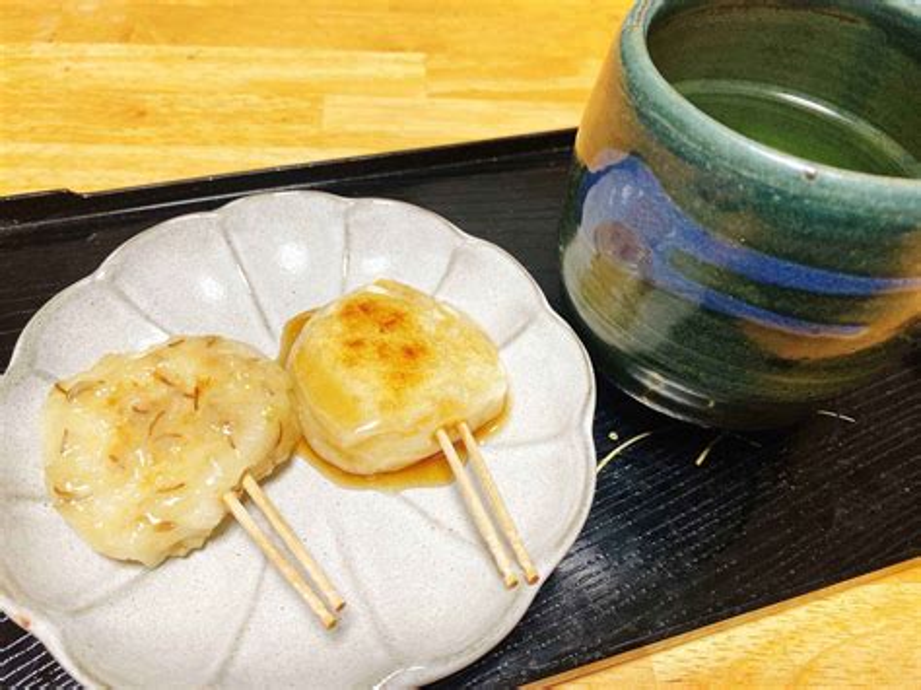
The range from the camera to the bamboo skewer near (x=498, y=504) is 29.3 cm.
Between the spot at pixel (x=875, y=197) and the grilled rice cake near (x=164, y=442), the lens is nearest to the spot at pixel (x=875, y=197).
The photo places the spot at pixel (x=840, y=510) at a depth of 31.9 cm.
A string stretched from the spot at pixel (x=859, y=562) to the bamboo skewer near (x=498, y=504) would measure 9.5 cm.
